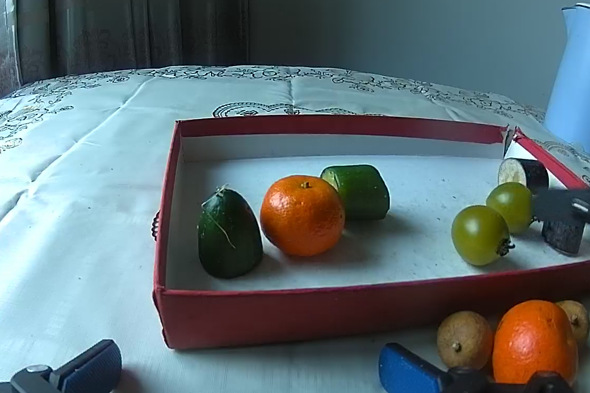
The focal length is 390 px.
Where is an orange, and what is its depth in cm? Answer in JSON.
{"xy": [301, 216], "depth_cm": 18.4}
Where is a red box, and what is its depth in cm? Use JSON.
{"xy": [388, 261], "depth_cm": 20.1}
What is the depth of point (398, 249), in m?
0.210
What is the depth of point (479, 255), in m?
0.186
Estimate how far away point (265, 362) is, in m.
0.153
